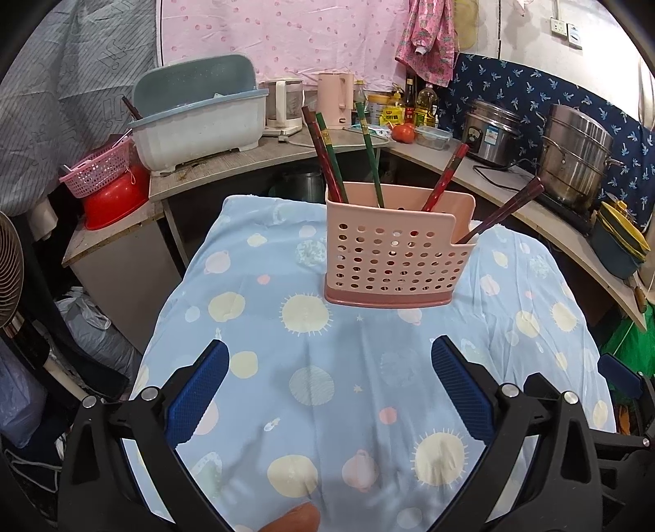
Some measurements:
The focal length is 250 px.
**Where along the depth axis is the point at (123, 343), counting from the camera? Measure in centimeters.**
65.7 cm

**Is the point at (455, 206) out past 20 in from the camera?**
no

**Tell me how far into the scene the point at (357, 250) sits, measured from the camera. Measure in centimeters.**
28.2 cm

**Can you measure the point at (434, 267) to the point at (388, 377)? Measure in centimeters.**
14.2 cm

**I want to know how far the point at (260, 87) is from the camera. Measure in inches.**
28.7 in

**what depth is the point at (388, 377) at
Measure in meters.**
0.257 m

